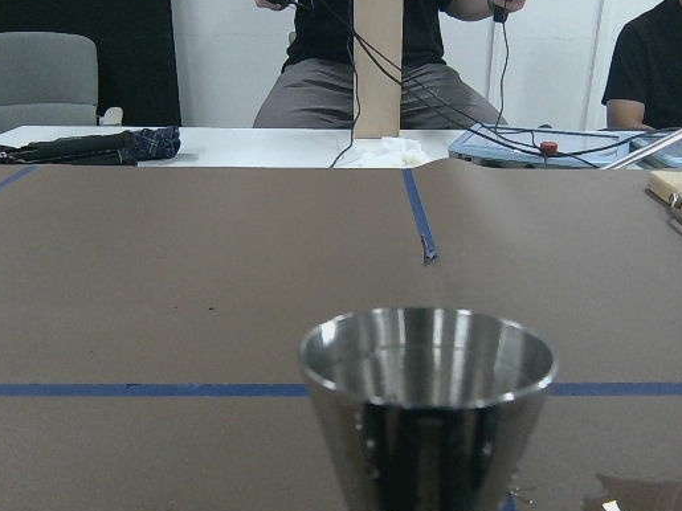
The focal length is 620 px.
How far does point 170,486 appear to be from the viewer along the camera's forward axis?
0.823 ft

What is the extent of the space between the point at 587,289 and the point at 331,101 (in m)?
1.174

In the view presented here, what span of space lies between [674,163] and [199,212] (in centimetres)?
81.2

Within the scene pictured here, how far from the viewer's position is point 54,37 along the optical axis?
2169 millimetres

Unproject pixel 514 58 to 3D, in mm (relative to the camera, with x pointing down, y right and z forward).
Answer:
(-795, 701, 2441)

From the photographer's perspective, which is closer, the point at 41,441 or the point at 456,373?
the point at 456,373

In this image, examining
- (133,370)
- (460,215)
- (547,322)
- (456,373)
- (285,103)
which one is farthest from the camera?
(285,103)

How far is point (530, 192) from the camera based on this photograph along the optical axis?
1.946ft

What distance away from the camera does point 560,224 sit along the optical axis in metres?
0.513

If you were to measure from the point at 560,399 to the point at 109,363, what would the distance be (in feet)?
0.760

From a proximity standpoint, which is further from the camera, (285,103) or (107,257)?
(285,103)

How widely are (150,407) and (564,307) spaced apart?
0.247 m

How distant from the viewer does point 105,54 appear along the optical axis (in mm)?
2288

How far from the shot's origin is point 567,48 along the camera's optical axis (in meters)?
2.429

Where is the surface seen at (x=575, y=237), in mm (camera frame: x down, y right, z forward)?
(-14, 189, 488)

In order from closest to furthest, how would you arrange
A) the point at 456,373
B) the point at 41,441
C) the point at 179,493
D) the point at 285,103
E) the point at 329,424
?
the point at 329,424
the point at 456,373
the point at 179,493
the point at 41,441
the point at 285,103

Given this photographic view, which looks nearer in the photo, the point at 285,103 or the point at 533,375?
the point at 533,375

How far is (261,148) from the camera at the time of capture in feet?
3.869

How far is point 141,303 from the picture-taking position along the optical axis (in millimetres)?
392

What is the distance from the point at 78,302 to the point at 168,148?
0.745 m

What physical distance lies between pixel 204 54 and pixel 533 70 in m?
1.315

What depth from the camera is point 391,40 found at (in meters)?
1.193

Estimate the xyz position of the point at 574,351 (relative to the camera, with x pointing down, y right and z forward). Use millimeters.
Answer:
(53, 128, 336)
